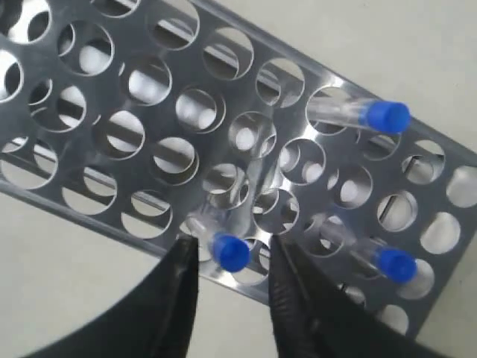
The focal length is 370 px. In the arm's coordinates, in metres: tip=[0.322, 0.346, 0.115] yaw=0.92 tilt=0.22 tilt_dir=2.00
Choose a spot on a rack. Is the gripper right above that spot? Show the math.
Rack: at (112, 98)
Going straight down, the gripper lands at: (232, 247)
Gap right in the picture: about -0.047 m
Gap up in the picture: about 0.051 m
Picture right, in the arm's axes = (cos(yaw), sin(yaw)) = (cos(0.92), sin(0.92)) = (0.606, 0.796)
Picture up, in the arm's axes = (-sin(yaw), cos(yaw)) = (-0.796, 0.606)
Move = gap right * picture right + gap up * picture up = -0.047 * (0.606, 0.796) + 0.051 * (-0.796, 0.606) = (-0.069, -0.007) m
Goal = tip + move = (0.322, 0.346) + (-0.069, -0.007) = (0.253, 0.339) m
Distance to move = sqrt((-0.069)^2 + (-0.007)^2) = 0.069 m
Lined up (within 0.02 m)? 0.069 >= 0.02, so no
